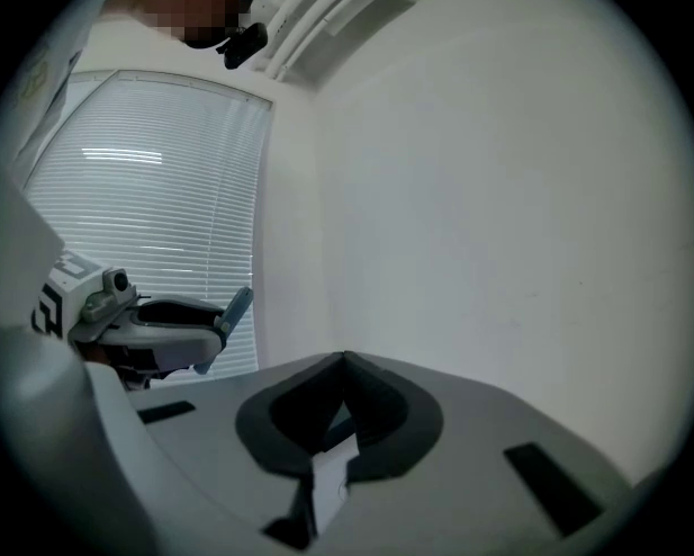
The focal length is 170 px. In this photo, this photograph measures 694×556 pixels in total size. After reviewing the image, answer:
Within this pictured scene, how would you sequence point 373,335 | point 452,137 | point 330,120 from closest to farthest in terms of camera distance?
1. point 452,137
2. point 373,335
3. point 330,120

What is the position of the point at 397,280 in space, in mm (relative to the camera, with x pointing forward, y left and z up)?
(454, -138, -8)

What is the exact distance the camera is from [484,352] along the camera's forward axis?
0.288m

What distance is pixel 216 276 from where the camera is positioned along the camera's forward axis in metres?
0.473

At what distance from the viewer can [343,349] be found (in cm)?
61.0

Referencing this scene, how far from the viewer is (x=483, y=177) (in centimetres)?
27.9

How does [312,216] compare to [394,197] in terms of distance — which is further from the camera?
[312,216]

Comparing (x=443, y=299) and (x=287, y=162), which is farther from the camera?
(x=287, y=162)

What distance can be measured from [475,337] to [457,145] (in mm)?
450

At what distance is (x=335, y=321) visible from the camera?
646mm

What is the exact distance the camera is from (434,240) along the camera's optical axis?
0.376m

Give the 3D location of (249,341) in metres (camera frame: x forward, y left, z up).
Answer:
(0.498, 0.321, -0.212)

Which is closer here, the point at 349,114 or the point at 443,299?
the point at 443,299

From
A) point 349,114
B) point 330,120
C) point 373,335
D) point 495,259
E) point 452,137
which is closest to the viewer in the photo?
point 495,259

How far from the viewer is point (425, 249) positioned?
0.393 metres

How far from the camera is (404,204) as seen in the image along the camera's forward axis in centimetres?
43.2

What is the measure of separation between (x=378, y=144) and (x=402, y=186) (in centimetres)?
21.0

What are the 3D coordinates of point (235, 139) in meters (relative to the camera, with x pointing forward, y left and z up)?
(0.550, 0.505, 0.627)

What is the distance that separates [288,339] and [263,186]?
2.016 ft

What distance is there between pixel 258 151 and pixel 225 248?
48.9 centimetres

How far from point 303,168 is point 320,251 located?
1.451ft

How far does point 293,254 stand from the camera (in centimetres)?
63.9

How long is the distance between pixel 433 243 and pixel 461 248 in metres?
0.068
